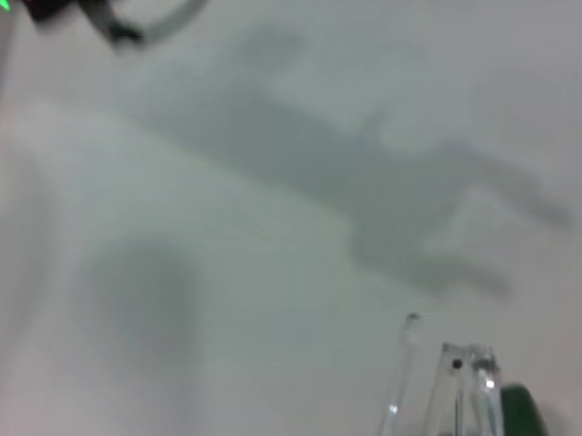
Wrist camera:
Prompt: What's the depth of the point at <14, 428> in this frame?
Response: 332 millimeters

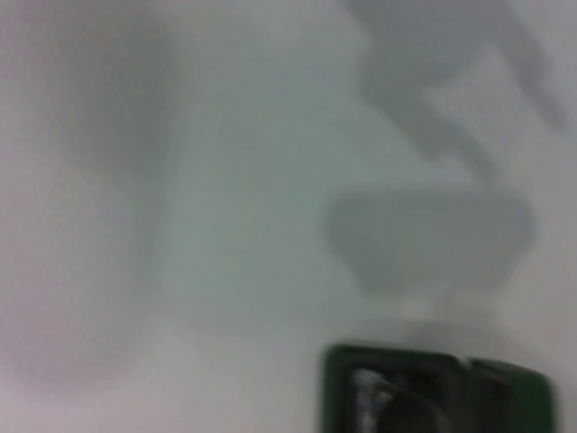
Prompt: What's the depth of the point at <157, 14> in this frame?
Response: 252 millimeters

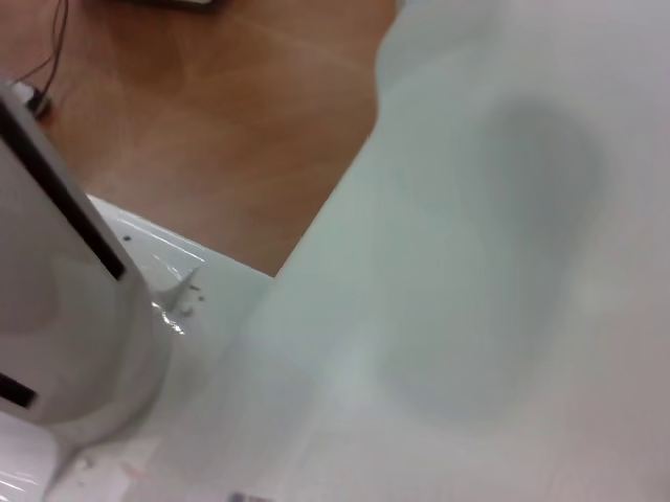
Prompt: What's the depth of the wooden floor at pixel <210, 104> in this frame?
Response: 1075 millimeters

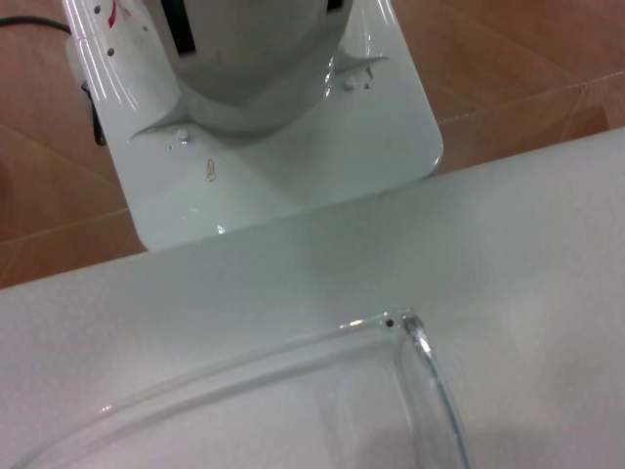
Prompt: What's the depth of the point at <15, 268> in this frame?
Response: 720 millimeters

